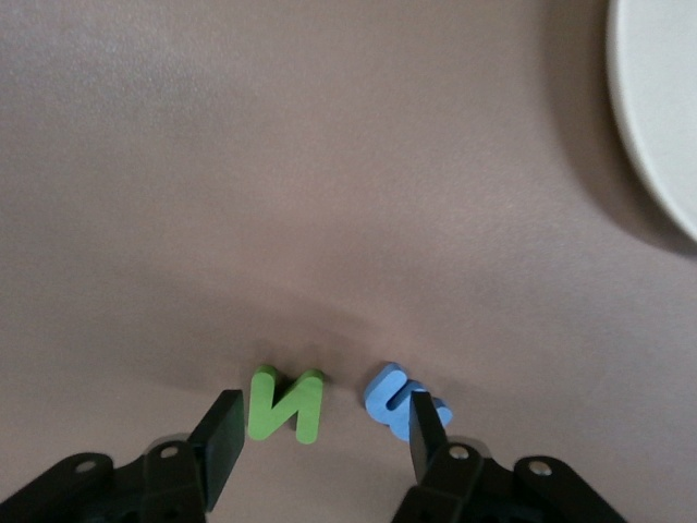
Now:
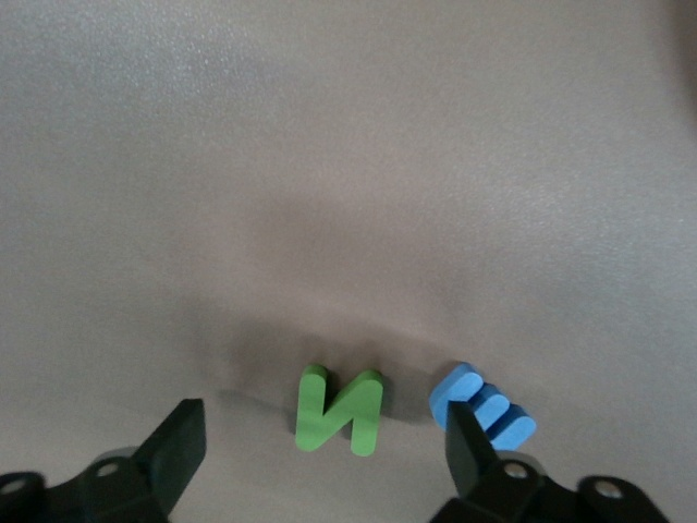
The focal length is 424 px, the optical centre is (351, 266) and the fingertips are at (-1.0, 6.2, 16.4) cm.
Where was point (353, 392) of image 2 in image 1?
[298, 388]
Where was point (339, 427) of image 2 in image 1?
[286, 419]
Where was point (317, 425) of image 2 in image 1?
[266, 417]
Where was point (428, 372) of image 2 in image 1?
[362, 370]
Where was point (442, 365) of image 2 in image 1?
[374, 365]
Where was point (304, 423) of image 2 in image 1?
[255, 415]
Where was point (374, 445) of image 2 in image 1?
[316, 434]
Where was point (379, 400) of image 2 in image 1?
[320, 395]
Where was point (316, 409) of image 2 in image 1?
[266, 403]
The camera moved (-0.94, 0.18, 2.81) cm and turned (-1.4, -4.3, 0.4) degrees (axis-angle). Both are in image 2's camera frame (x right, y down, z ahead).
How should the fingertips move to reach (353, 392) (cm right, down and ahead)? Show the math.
Match in image 1: (298, 388)
Lens distortion: small
With the camera's turn undone = (298, 388) rotated by (1.4, 4.3, -0.4) degrees = (331, 376)
Parallax in x = 331 - 353 = -22 px
Pixels from centre = 331 - 351 = -20 px
Depth = (focal length * move right - pixels from centre * move ahead) / parallax = (424 * (-0.94) - (-20) * 2.81) / (-22) = (-398.56 - (-56.2)) / (-22) = -342.36 / (-22) = 15.6 cm
Right of the camera = (x - centre x) * depth / focal length = (353 - 351) * 15.6 / 424 = 0.1 cm
Down from the camera = (y - centre y) * depth / focal length = (392 - 266) * 15.6 / 424 = 4.6 cm
From the fingertips = (right, down, depth) - fingertips = (0.1, 4.6, 15.6) - (-1.0, 6.2, 16.4) = (1.1, -1.6, -0.8) cm
If I closed now, would that point be between the fingertips? maybe
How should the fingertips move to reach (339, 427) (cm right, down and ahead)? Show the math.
Match in image 1: (286, 419)
Lens distortion: small
With the camera's turn undone = (286, 419) rotated by (1.4, 4.3, -0.4) degrees = (320, 406)
Parallax in y = 406 - 427 = -21 px
Pixels from centre = 406 - 266 = 140 px
Depth = (focal length * move down - pixels from centre * move ahead) / parallax = (424 * 0.18 - 140 * 2.81) / (-21) = (76.32 - 393.4) / (-21) = -317.08 / (-21) = 15.1 cm
Right of the camera = (x - centre x) * depth / focal length = (339 - 351) * 15.1 / 424 = -0.4 cm
Down from the camera = (y - centre y) * depth / focal length = (427 - 266) * 15.1 / 424 = 5.7 cm
From the fingertips = (right, down, depth) - fingertips = (-0.4, 5.7, 15.1) - (-1.0, 6.2, 16.4) = (0.6, -0.5, -1.3) cm
If I closed now, would that point be between the fingertips? yes
